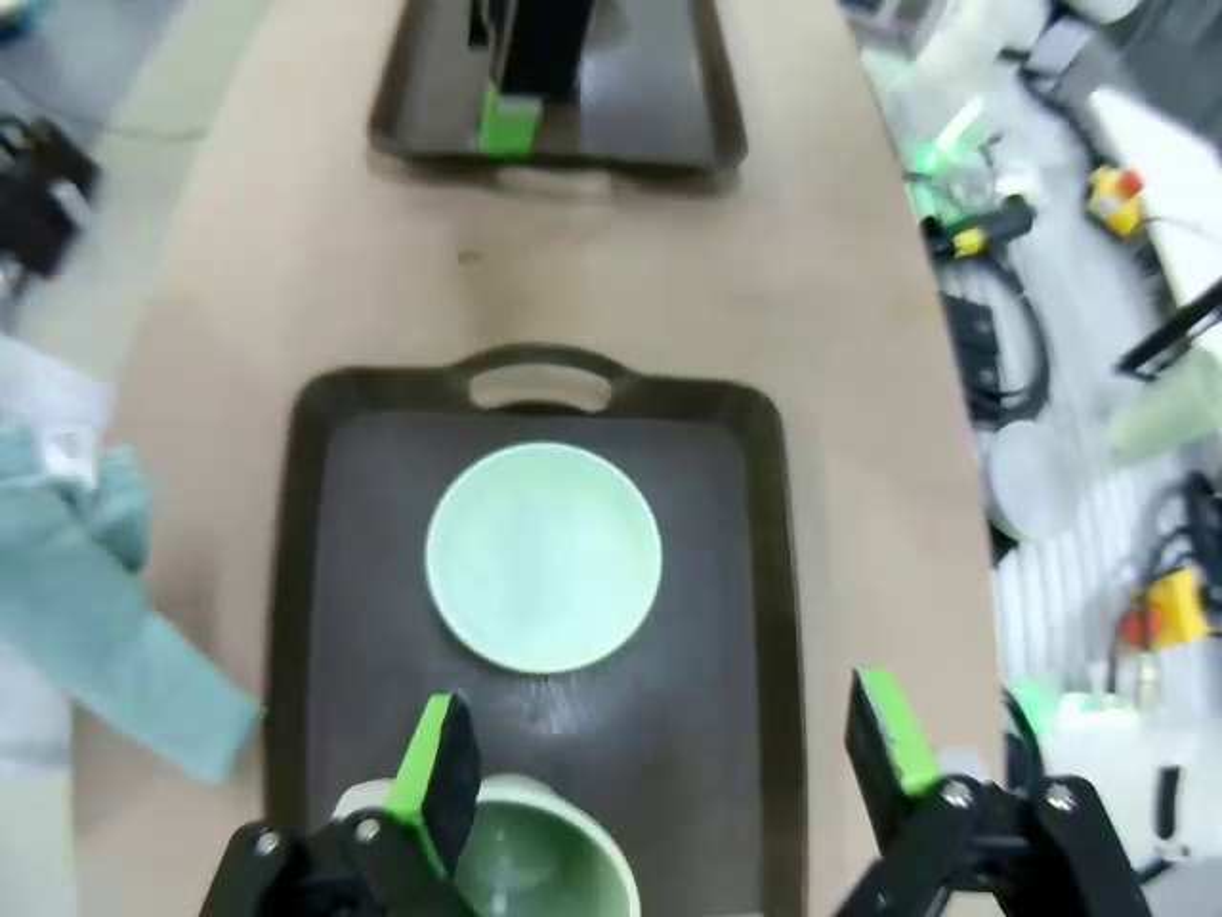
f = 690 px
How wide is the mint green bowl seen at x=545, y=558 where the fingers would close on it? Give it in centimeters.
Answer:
I'd say 11.4 cm.
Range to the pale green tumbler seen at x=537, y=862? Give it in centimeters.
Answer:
About 32.6 cm.
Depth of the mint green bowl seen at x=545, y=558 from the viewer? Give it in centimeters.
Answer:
About 33.6 cm.
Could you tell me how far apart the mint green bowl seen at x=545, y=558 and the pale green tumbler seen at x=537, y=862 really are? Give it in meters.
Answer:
Roughly 0.165 m in a straight line.
